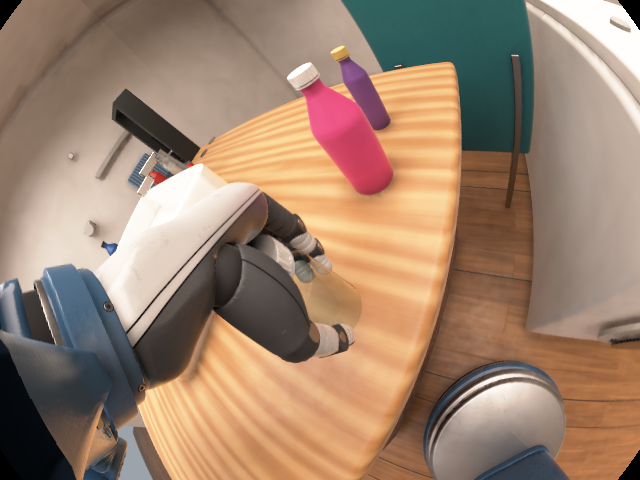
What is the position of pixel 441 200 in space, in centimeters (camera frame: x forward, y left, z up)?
(26.6, -15.7, 5.1)

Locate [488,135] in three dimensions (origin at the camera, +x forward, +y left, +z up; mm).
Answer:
(668, -660, 409)

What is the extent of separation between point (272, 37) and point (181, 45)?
3.510ft

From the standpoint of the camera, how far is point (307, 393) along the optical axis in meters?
0.248

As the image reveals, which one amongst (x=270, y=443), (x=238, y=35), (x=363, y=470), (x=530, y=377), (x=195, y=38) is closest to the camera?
(x=363, y=470)

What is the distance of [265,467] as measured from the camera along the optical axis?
213 millimetres

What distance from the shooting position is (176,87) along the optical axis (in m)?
1.620

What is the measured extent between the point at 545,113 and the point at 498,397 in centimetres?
105.0

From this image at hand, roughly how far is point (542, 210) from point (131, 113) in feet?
6.922

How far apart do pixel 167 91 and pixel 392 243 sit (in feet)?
8.171

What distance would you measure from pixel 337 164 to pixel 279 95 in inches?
118.84

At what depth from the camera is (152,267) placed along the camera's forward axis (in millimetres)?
67

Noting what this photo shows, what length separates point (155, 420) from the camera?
39.1cm

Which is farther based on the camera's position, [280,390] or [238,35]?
[238,35]

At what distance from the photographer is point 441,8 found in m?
0.336

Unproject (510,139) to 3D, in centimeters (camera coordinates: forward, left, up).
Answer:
(62.0, -74.2, 39.1)

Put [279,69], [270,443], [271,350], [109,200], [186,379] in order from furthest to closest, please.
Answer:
[279,69], [109,200], [186,379], [270,443], [271,350]

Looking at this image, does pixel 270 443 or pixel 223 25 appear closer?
pixel 270 443

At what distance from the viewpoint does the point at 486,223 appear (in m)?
1.003

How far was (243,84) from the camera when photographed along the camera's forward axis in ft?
7.201

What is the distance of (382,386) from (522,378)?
2.345 feet

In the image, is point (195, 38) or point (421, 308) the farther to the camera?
point (195, 38)

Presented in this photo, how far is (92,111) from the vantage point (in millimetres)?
1047
